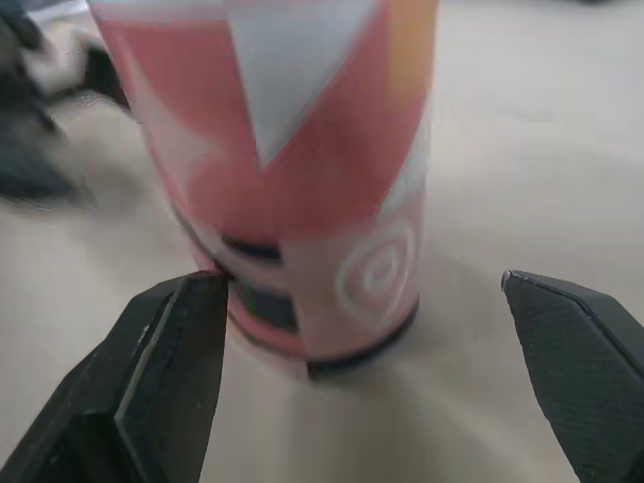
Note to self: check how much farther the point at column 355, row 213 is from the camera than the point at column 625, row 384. About 1.0 inches
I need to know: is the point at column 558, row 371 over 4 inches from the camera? No
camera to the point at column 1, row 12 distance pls About 6.8 inches
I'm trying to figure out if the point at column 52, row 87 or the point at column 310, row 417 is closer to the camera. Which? The point at column 310, row 417
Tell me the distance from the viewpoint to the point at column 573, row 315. About 2.9 inches
